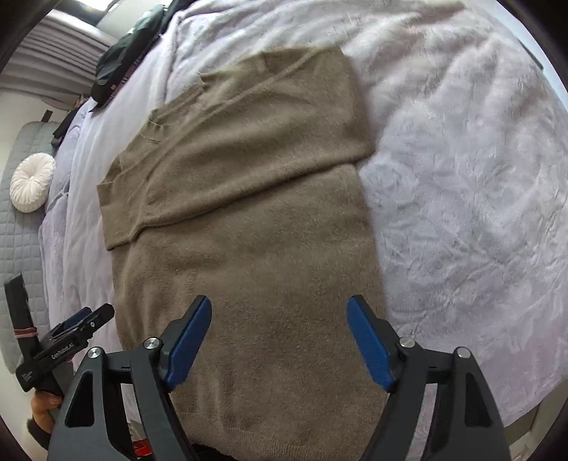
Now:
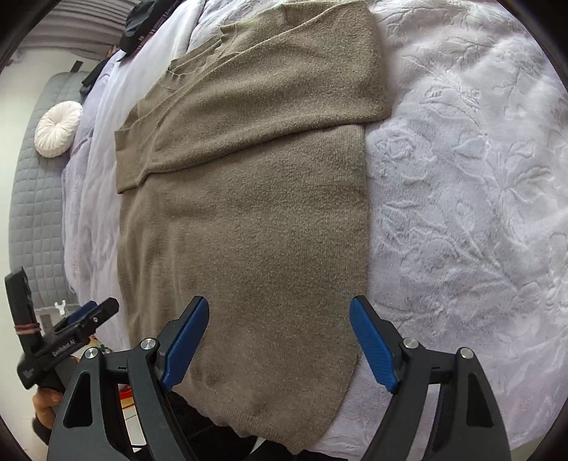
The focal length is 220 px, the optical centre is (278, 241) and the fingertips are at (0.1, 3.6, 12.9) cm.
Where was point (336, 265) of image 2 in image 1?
[355, 288]
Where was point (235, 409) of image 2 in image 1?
[279, 444]
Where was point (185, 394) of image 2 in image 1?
[217, 444]
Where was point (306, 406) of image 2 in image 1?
[352, 420]
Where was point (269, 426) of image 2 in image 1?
[319, 451]
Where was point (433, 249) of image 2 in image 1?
[431, 254]
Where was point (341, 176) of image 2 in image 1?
[345, 210]
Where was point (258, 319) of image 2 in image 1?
[287, 353]
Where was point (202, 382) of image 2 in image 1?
[236, 428]
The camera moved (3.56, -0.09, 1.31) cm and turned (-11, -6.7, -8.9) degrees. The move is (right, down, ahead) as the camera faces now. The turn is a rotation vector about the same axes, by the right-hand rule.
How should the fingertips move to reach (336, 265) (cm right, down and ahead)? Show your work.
Match in image 1: (355, 288)
Lens distortion: too large to triangulate
Depth ≈ 14.8 cm
Right of the camera = (x − centre x) × depth ÷ focal length = (336 − 278) × 14.8 ÷ 220 = 3.9 cm
Down from the camera = (y − centre y) × depth ÷ focal length = (265 − 241) × 14.8 ÷ 220 = 1.6 cm
Offset = (right, down, depth) − fingertips = (3.9, 1.6, 14.8) − (0.1, 3.6, 12.9) = (3.8, -2.0, 1.9) cm
Would closing now pinch that exact spot? no
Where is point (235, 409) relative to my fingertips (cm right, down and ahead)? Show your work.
Match in image 1: (279, 444)
Lens distortion: noticeable, but triangulation still works here
With the camera's turn undone = (279, 444) rotated by (11, 6.7, 8.9) degrees = (279, 377)
Shift in x = 279 − 235 = 44 px
Pixels from centre = 279 − 278 = 1 px
Depth = (focal length × move right − pixels from centre × move ahead) ÷ shift = (220 × 3.56 − 1 × 1.31) ÷ 44 = (783.2 − 1.31) ÷ 44 = 781.89 ÷ 44 = 17.8 cm
Right of the camera ≈ -4.6 cm
Down from the camera ≈ 17.6 cm
Offset = (right, down, depth) − fingertips = (-4.6, 17.6, 17.8) − (0.1, 3.6, 12.9) = (-4.7, 14.0, 4.9) cm
Would closing now pinch that exact spot? no
